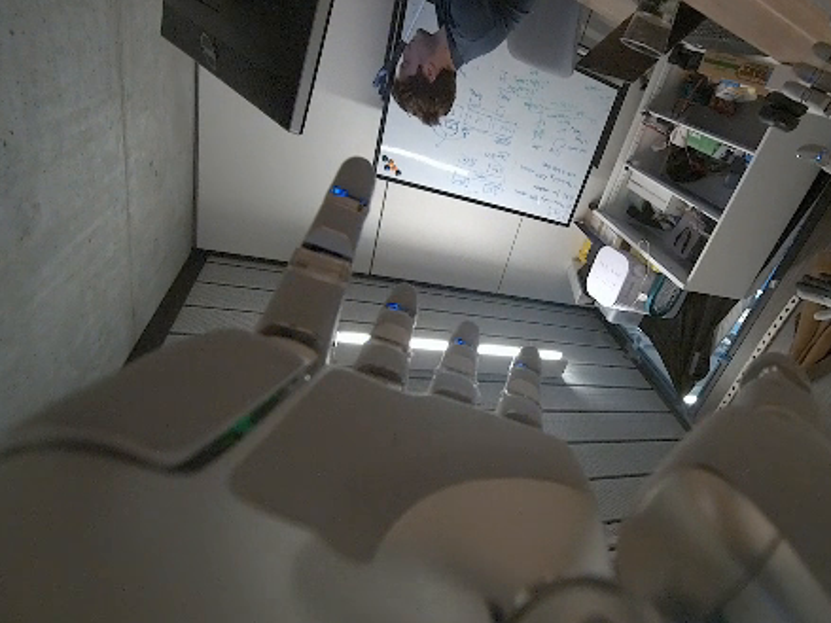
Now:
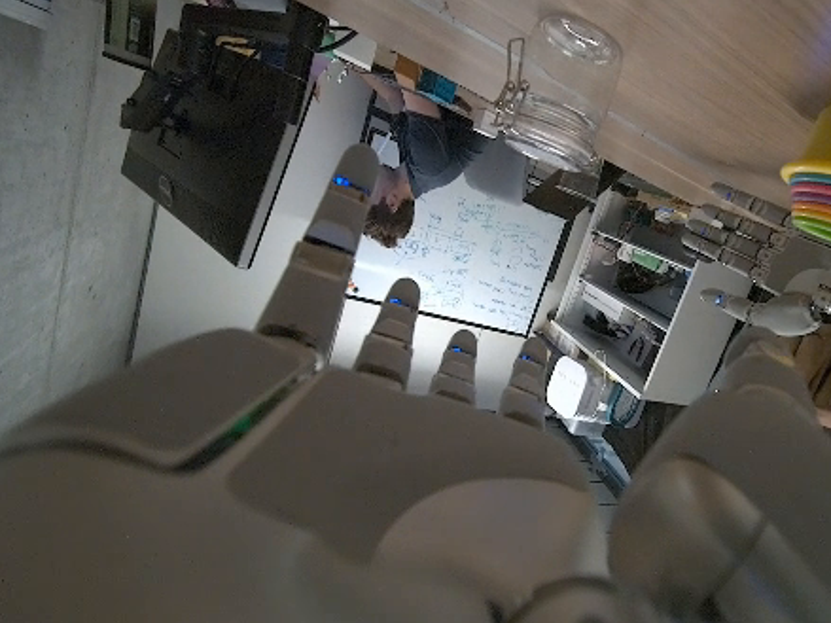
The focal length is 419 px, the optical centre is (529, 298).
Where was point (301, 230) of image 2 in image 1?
[340, 108]
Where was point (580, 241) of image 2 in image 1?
[629, 123]
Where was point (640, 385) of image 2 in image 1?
[684, 276]
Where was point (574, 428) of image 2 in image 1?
[612, 317]
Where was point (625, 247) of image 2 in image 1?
[679, 128]
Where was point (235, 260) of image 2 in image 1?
[287, 125]
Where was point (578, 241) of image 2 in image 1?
[627, 123]
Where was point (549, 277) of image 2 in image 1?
[594, 162]
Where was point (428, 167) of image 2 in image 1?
[470, 30]
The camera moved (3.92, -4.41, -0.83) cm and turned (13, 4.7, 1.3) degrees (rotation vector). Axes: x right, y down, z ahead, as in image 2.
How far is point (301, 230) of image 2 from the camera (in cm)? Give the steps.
In image 1: (340, 108)
Lens distortion: small, but non-square pixels can throw off triangulation
Depth by eye ≈ 225.2 cm
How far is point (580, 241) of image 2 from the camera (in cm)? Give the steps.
In image 1: (629, 123)
Lens distortion: small, but non-square pixels can throw off triangulation
Depth by eye ≈ 285.2 cm
